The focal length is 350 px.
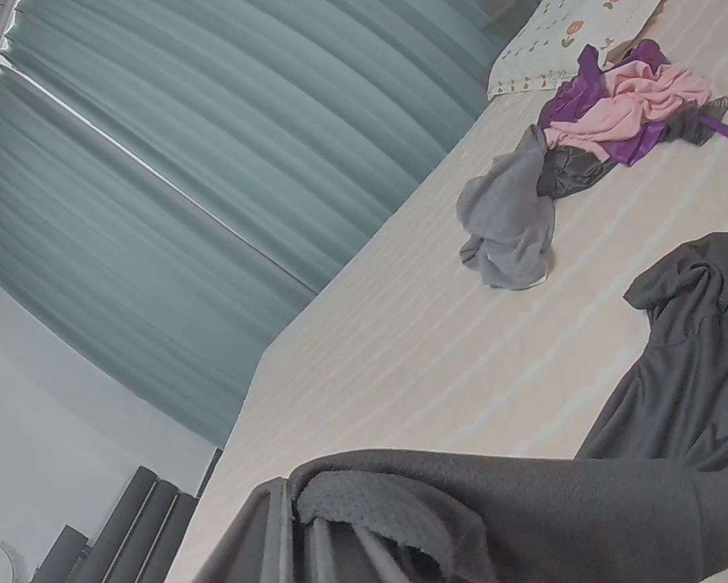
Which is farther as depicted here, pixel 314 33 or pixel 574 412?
pixel 314 33

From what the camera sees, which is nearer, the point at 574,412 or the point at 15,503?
the point at 574,412

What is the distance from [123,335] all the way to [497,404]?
245.2 cm

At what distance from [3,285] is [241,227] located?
2.166 meters

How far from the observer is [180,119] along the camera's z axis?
1484 millimetres

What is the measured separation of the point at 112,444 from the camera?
189.7cm

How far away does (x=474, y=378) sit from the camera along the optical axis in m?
0.465

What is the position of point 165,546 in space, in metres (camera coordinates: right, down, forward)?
(-1.223, 1.691, 1.703)

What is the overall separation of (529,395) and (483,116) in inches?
45.29

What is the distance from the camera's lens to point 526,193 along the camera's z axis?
0.526 metres

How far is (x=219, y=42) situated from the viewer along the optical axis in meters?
1.341

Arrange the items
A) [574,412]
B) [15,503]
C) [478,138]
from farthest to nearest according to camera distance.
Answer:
[15,503] > [478,138] > [574,412]

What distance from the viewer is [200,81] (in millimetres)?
1413

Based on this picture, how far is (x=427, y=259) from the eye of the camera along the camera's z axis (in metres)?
0.847

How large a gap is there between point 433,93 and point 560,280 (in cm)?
138.4

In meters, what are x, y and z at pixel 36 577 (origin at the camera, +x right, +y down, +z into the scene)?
(-1.661, 1.566, 0.975)

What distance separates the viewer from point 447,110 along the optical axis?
154.5cm

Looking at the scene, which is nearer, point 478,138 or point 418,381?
point 418,381

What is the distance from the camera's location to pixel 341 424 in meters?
0.644

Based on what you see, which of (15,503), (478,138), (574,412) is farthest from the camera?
(15,503)

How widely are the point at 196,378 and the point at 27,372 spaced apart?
4.183ft

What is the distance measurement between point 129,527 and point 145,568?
29.0cm

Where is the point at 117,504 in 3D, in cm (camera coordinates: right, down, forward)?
(-153.0, 139.5, 165.5)
